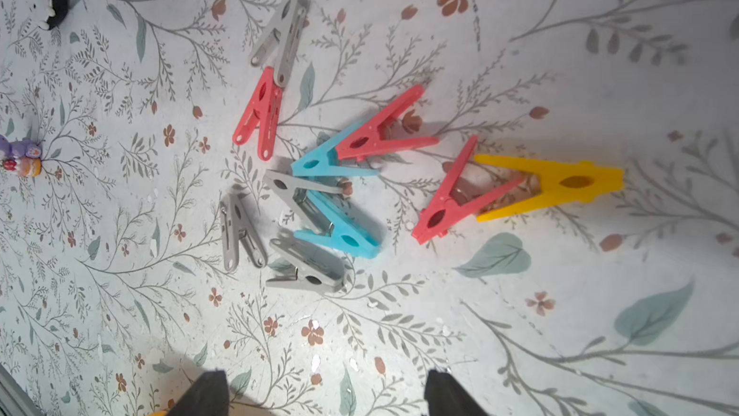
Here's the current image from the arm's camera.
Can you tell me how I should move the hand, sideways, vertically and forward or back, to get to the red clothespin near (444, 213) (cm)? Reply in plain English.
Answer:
I'd say 6.0 centimeters right, 1.4 centimeters up and 8.4 centimeters forward.
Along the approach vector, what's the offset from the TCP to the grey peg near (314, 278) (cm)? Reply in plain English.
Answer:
About 10.1 centimeters, forward only.
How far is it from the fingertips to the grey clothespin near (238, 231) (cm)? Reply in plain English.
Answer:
The grey clothespin near (238, 231) is 15.5 centimeters away.
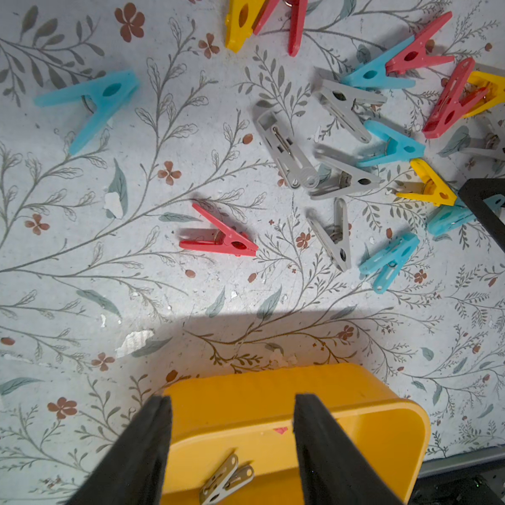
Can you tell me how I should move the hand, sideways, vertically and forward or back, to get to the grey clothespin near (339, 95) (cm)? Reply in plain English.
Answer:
I'd say 7.1 centimeters right, 9.0 centimeters up and 16.2 centimeters forward.
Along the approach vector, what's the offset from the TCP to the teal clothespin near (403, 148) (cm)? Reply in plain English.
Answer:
About 17.4 centimeters, forward only.
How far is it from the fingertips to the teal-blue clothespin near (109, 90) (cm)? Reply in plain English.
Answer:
The teal-blue clothespin near (109, 90) is 16.7 centimeters away.
